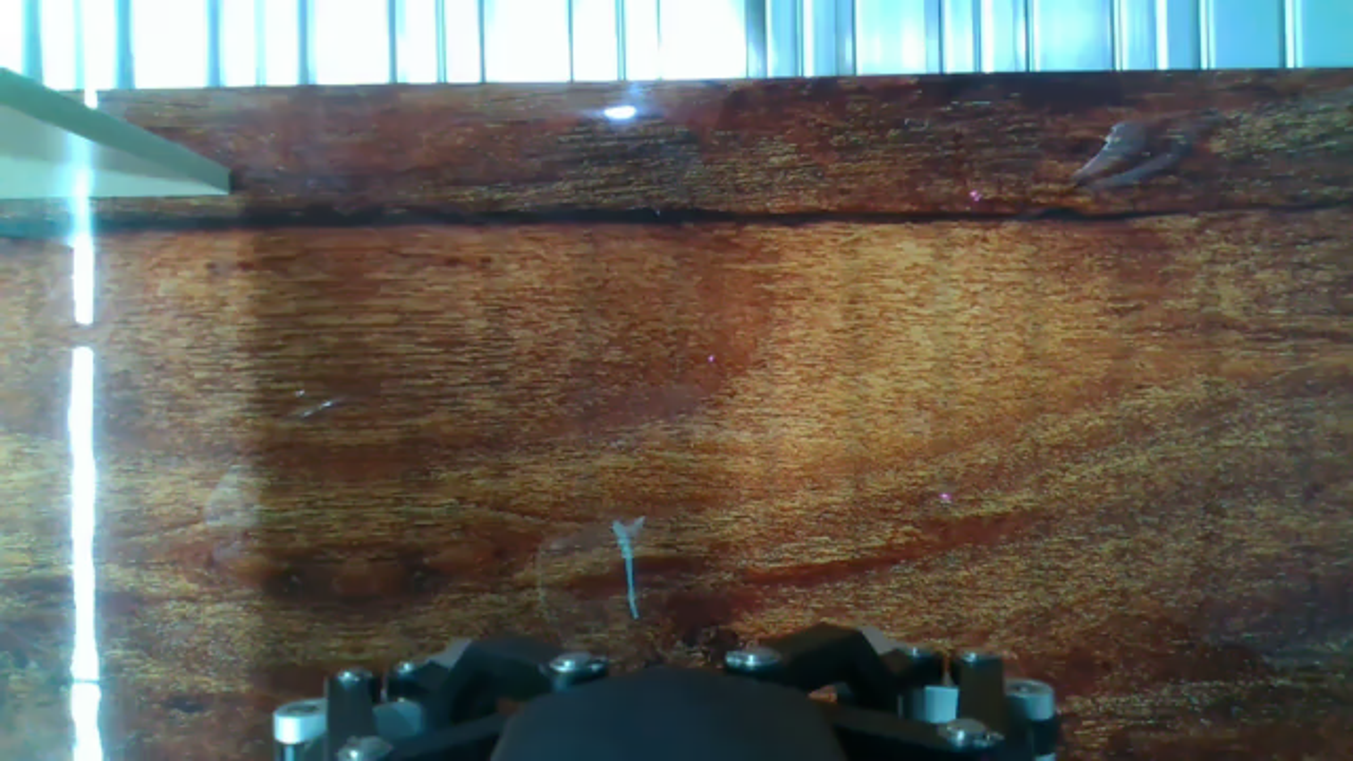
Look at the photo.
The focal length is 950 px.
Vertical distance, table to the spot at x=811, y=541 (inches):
0
